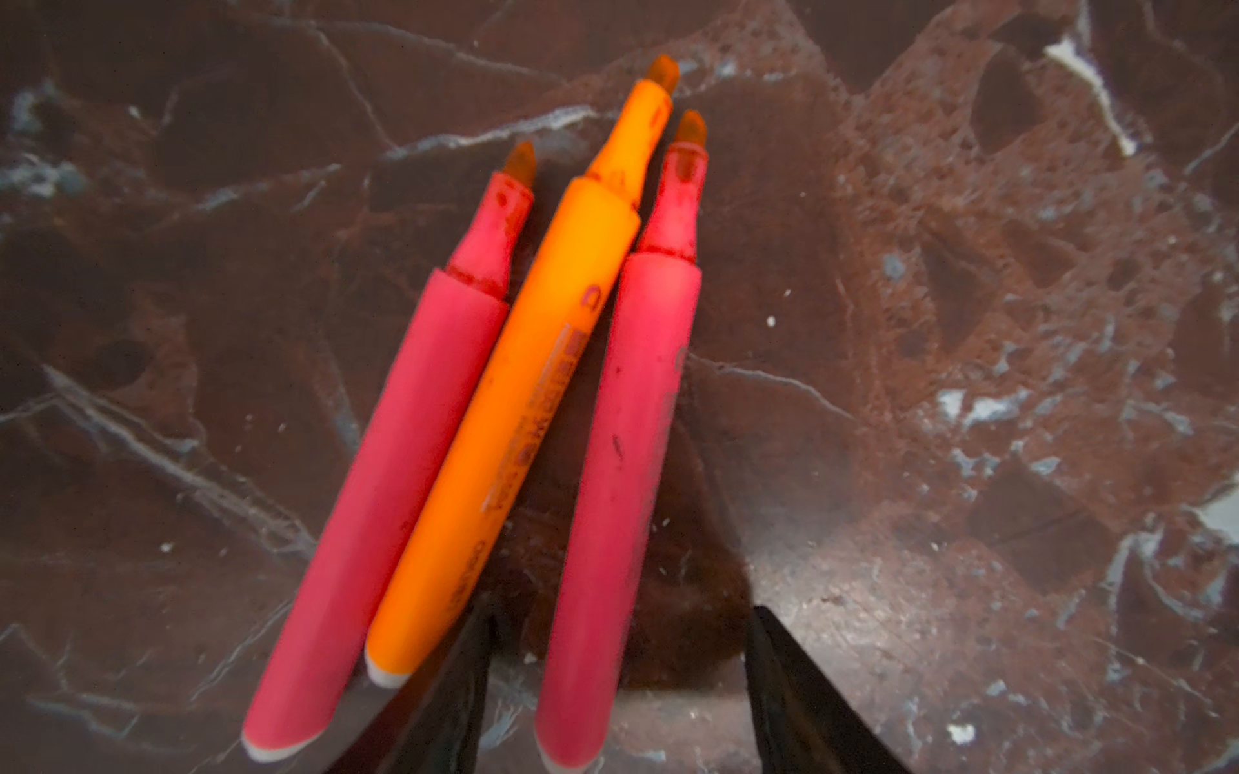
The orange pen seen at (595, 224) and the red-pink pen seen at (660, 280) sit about 1.5 centimetres from each other.
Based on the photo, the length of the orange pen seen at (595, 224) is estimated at 12.8 centimetres.
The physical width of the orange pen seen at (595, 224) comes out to 1.5 centimetres.
